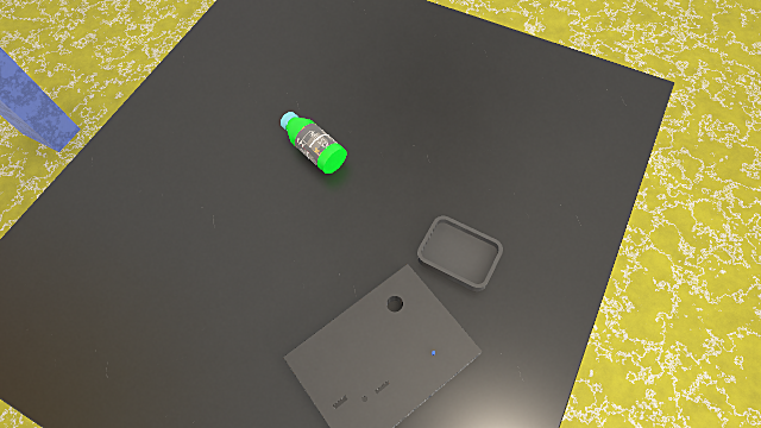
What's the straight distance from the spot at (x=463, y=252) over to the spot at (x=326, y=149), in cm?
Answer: 26
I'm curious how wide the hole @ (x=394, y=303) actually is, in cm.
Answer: 2
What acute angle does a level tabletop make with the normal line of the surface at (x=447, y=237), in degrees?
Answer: 90
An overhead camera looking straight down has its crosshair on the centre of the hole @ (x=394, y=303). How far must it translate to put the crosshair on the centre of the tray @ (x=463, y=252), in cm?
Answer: 13
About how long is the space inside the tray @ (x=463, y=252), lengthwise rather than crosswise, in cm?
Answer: 10
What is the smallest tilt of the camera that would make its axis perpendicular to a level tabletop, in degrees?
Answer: 26
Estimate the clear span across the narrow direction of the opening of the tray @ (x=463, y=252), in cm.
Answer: 7
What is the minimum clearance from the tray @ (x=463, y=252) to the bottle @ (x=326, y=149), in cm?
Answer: 18
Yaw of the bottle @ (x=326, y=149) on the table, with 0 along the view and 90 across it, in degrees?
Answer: 41
